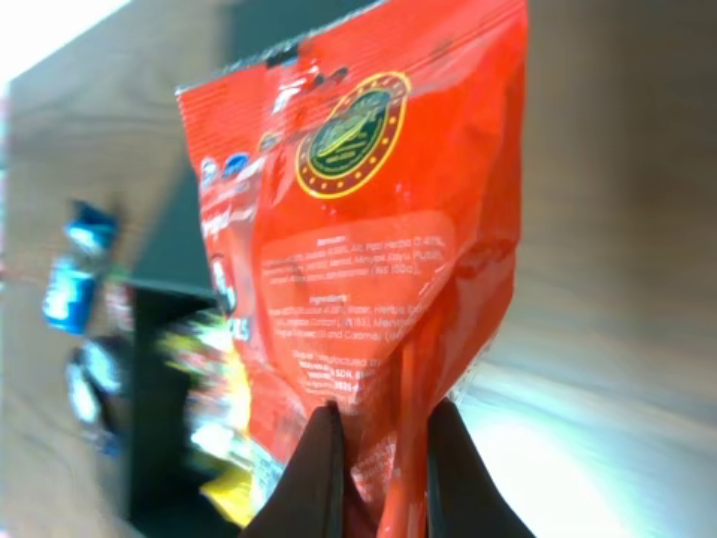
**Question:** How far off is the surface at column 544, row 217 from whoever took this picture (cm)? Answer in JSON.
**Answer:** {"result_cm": 23.5}

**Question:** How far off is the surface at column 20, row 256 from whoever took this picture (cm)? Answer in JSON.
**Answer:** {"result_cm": 81.3}

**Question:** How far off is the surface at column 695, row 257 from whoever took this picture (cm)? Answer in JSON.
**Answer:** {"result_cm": 19.3}

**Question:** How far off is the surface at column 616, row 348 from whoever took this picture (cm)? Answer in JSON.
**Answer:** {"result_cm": 21.3}

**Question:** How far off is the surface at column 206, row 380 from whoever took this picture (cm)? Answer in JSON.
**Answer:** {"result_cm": 39.6}

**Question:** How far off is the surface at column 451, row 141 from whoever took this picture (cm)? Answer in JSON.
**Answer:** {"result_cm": 7.9}

